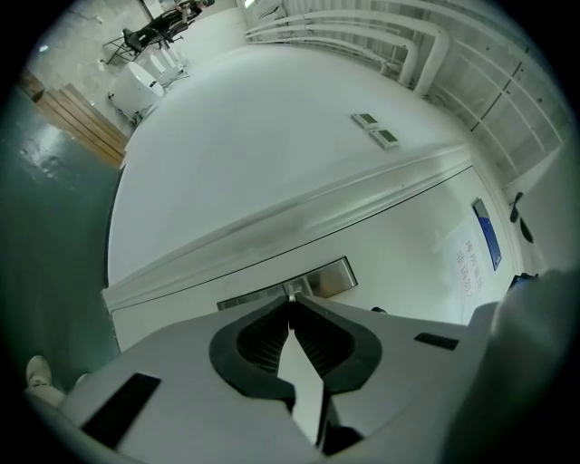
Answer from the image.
The range from the camera to the point at (332, 207) is 30.7 centimetres.
The point at (368, 271) lies at roughly 27.5 centimetres from the camera.
Relative to the camera, the lock plate seen at (319, 278) sits at a depth of 27.7 centimetres.
